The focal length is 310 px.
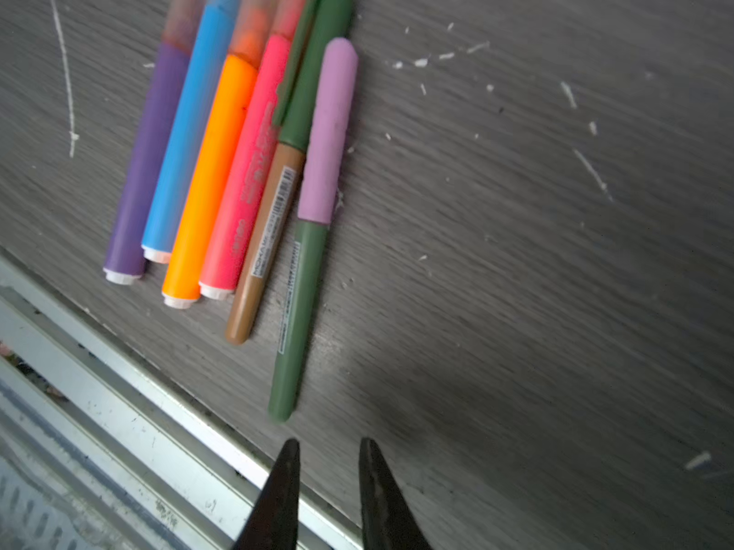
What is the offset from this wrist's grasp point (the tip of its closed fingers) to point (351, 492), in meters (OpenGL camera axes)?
(0.001, -0.035, -0.036)

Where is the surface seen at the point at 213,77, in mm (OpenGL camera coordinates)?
(-60, 72, -115)

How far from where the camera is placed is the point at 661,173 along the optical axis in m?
0.11

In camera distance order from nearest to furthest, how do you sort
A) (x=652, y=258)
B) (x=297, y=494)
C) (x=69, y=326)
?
(x=297, y=494) < (x=652, y=258) < (x=69, y=326)

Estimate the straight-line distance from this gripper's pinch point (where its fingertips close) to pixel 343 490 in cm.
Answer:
5.1

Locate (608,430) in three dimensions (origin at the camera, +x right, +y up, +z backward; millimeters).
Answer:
(84, -51, -116)

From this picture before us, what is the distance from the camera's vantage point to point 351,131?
122 millimetres

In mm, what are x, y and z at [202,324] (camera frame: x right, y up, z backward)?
(-77, -22, -136)

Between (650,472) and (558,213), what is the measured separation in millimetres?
89

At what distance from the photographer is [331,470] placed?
0.13 metres

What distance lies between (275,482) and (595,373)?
0.11 m

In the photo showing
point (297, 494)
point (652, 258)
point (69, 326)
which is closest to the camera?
point (297, 494)

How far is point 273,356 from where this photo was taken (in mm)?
132

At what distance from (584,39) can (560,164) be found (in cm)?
3.8

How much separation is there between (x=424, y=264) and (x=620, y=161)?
0.230ft

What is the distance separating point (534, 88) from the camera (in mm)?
113

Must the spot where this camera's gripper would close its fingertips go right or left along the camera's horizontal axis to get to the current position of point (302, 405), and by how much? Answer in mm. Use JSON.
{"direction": "left", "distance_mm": 20}

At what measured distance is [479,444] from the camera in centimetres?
12.3

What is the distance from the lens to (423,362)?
0.12m

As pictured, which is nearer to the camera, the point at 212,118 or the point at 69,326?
the point at 212,118

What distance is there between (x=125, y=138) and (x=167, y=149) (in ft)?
0.13

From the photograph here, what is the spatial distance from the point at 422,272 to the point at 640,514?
0.354 ft

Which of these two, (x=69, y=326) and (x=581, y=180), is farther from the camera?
(x=69, y=326)

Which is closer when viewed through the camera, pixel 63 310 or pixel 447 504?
pixel 447 504

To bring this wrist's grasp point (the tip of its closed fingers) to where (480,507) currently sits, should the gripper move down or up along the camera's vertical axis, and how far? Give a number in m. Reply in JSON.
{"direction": "down", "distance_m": 0.033}

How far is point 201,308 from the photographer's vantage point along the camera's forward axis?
0.14 m

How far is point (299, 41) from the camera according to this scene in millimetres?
109
